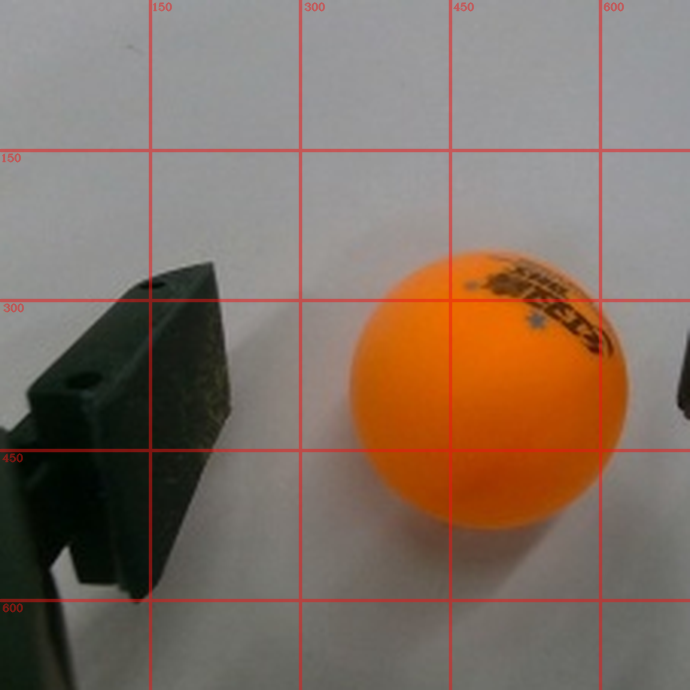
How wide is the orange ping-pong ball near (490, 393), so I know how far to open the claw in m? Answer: ~0.037 m
